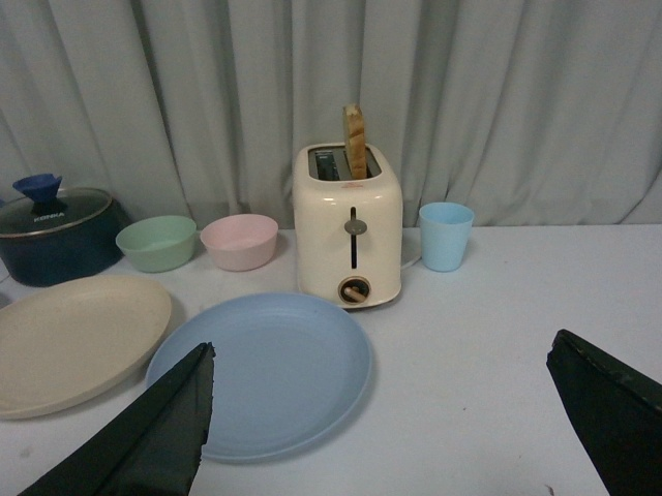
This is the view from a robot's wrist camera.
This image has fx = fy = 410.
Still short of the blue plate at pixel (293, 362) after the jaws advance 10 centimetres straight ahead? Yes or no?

yes

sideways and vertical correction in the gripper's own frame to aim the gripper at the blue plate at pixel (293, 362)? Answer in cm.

5.0 to the left; 25.4 down

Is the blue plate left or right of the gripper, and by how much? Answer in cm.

5.0 to the left

